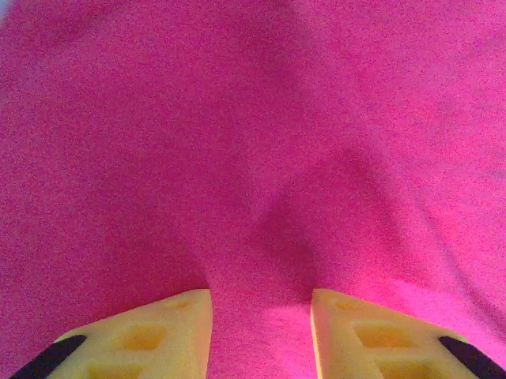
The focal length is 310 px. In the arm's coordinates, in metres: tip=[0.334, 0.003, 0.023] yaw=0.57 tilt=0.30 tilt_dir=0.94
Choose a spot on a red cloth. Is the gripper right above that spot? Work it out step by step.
Red cloth: at (261, 153)
Spot straight below the gripper: (255, 291)
Offset right in the image ~ 0.002 m
Offset up in the image ~ 0.045 m
Image right, in the arm's axes = (cos(yaw), sin(yaw)) = (cos(0.57), sin(0.57)) = (0.842, 0.540)
Image up, in the arm's axes = (-sin(yaw), cos(yaw)) = (-0.540, 0.842)
Move = offset right * image right + offset up * image up = 0.002 * (0.842, 0.540) + 0.045 * (-0.540, 0.842) = (-0.023, 0.039) m
Target = tip + move = (0.334, 0.003) + (-0.023, 0.039) = (0.311, 0.042) m
Length of the move = sqrt((-0.023)**2 + 0.039**2) = 0.045 m
Lined up (within 0.02 m)? 0.045 >= 0.02, so no
